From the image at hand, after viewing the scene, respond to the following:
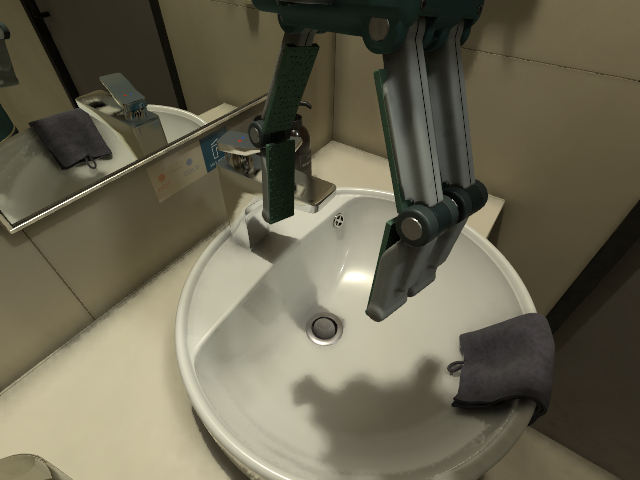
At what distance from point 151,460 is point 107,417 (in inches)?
3.20

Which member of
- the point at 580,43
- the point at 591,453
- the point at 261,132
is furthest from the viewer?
the point at 591,453

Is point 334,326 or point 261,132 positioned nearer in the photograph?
point 261,132

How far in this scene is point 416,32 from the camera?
0.493ft

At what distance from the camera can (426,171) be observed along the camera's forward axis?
0.537 feet

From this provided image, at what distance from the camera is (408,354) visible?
1.759ft

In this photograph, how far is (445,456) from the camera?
0.379 metres

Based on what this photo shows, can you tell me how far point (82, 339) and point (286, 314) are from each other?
0.947 feet

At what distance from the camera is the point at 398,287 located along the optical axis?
20.0cm

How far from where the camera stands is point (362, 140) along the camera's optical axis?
2.748 ft

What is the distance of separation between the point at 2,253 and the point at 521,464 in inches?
53.72

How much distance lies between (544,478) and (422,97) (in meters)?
1.344

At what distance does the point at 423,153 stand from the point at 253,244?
0.400 metres

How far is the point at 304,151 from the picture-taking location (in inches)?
26.88

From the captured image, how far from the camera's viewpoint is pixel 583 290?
28.84 inches

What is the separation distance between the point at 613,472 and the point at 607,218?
0.914 m

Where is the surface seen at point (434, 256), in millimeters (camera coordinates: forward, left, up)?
(216, -70, -10)

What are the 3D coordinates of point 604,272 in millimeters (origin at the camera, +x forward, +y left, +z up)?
(686, -548, -63)

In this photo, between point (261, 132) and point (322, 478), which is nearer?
point (261, 132)

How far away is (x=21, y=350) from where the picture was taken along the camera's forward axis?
44.6 cm

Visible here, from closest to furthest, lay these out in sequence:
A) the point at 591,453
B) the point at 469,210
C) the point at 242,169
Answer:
the point at 469,210 < the point at 242,169 < the point at 591,453

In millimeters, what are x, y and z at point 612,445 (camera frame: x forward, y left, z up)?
(993, -815, -573)

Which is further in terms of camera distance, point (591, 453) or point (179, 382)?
point (591, 453)
